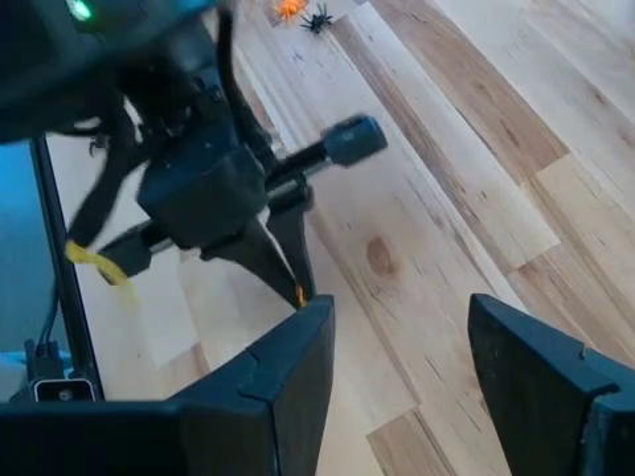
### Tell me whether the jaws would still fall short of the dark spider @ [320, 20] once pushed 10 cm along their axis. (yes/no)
yes

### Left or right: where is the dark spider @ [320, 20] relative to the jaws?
left

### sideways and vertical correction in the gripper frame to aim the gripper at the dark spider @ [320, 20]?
5.5 cm left and 10.6 cm up

